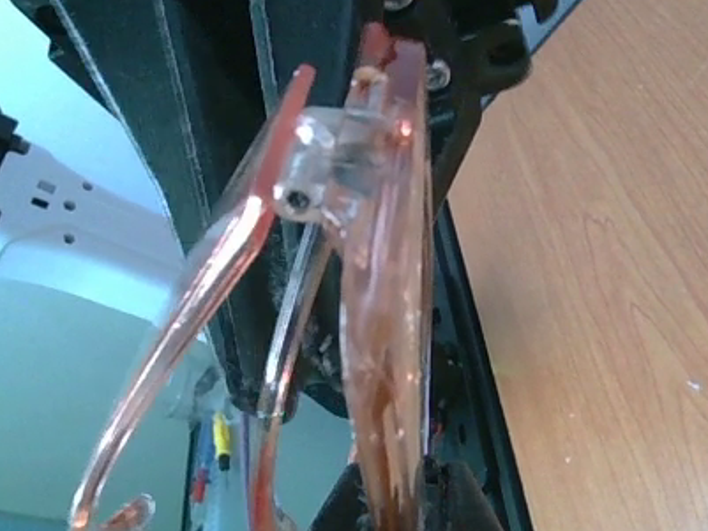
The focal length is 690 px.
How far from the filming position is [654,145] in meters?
0.438

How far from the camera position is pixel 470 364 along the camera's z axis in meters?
0.519

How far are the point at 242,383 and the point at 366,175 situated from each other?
0.036 metres

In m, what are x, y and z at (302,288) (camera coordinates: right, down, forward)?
(-0.007, 0.003, 0.094)

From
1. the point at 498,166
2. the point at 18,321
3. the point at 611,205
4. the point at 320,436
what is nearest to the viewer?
the point at 611,205

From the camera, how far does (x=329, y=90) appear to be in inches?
3.69

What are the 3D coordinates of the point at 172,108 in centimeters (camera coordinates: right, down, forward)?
(-2.7, -2.3, 10.3)

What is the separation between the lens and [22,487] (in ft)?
4.399

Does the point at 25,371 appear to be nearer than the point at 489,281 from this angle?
No

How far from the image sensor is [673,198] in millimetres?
411

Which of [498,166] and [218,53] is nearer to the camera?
[218,53]

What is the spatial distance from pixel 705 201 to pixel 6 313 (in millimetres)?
947

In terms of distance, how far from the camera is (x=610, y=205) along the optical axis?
0.456 m

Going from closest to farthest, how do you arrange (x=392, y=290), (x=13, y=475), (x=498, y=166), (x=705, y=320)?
(x=392, y=290) < (x=705, y=320) < (x=498, y=166) < (x=13, y=475)

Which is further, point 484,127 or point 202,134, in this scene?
point 484,127

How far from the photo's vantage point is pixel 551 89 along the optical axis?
0.555m

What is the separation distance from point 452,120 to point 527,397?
366 mm

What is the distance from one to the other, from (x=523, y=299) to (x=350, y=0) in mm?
431

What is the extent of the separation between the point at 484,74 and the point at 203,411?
0.864 m

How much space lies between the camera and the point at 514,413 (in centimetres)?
47.0

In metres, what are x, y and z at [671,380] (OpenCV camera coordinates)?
(0.175, 0.063, 0.371)

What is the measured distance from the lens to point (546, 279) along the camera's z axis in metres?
0.485

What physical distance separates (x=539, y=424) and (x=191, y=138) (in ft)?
1.291
